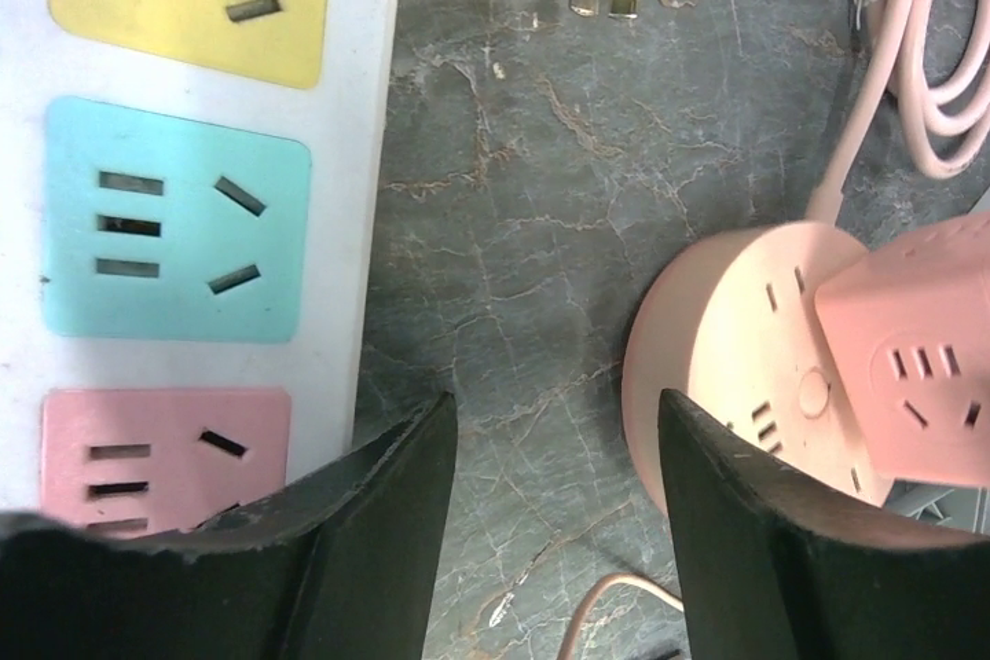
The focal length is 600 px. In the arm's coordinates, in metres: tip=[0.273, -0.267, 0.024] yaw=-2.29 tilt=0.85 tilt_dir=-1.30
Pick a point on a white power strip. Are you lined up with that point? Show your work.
White power strip: pixel (178, 222)
Spot straight below the gripper: (523, 389)
Error right in the picture ≈ -0.074 m
Error up in the picture ≈ 0.047 m
Picture right, in the arm's axes = (cos(yaw), sin(yaw)) = (cos(-2.29), sin(-2.29)) = (-0.659, -0.752)
Picture up, in the arm's axes = (-sin(yaw), cos(yaw)) = (0.752, -0.659)
Move = error right × picture right + error up × picture up = -0.074 × (-0.659, -0.752) + 0.047 × (0.752, -0.659) = (0.084, 0.025) m
New position = tip + move = (0.273, -0.267) + (0.084, 0.025) = (0.357, -0.242) m
Length of the move = √(0.084² + 0.025²) = 0.088 m
Lined up (within 0.02 m)? 0.088 ≥ 0.02, so no
